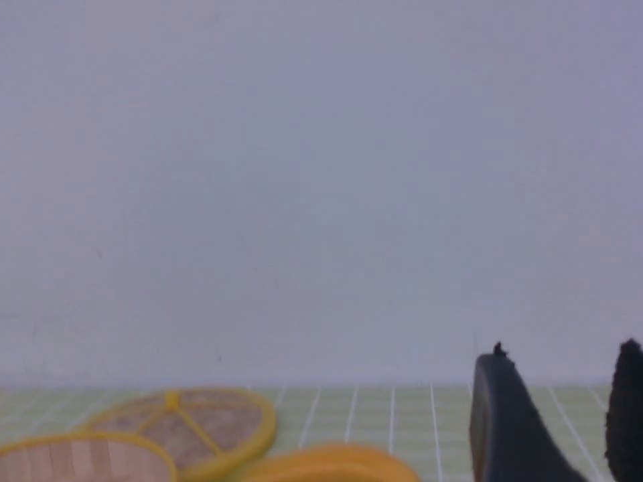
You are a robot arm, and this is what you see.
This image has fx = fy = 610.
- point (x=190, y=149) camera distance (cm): 76
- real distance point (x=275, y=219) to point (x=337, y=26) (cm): 24
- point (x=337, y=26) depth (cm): 70
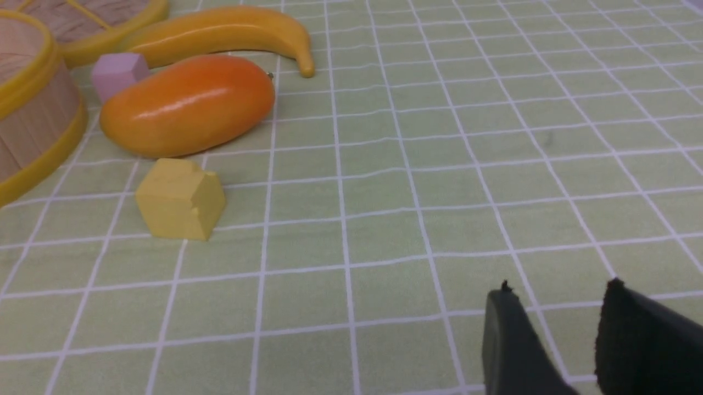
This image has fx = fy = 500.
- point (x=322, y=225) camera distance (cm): 30
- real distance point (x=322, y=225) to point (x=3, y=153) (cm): 21
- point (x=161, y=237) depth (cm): 29
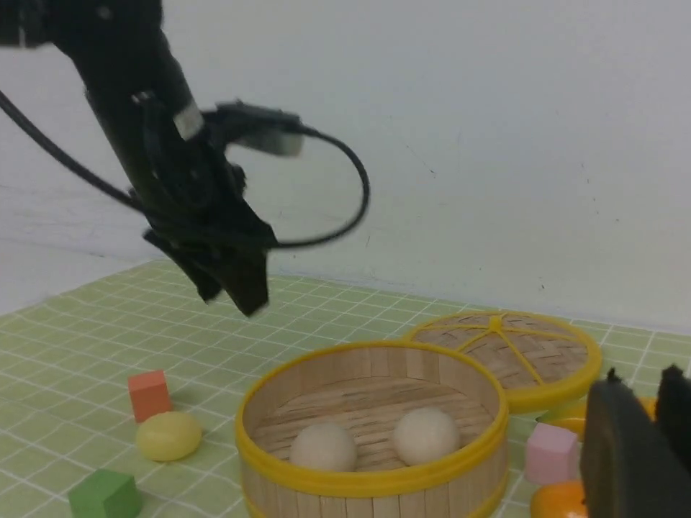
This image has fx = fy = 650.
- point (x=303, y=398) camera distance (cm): 59
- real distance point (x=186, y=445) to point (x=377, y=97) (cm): 50
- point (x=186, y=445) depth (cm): 57
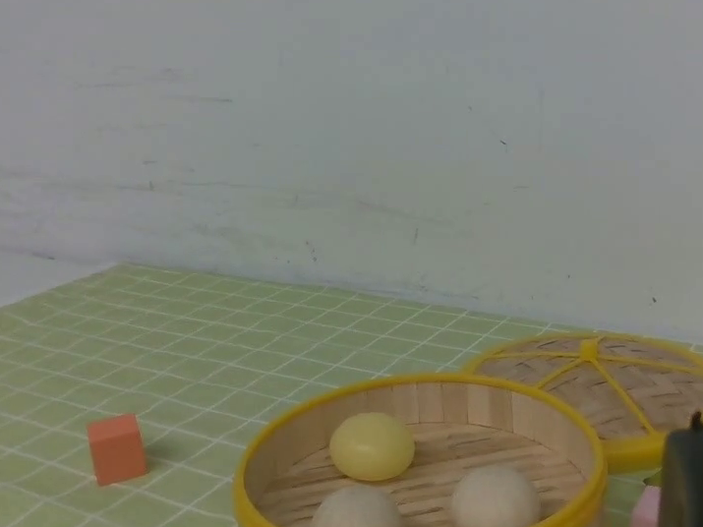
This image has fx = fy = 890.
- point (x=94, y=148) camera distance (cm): 118
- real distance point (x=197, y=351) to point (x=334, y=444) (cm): 34
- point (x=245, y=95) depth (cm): 101
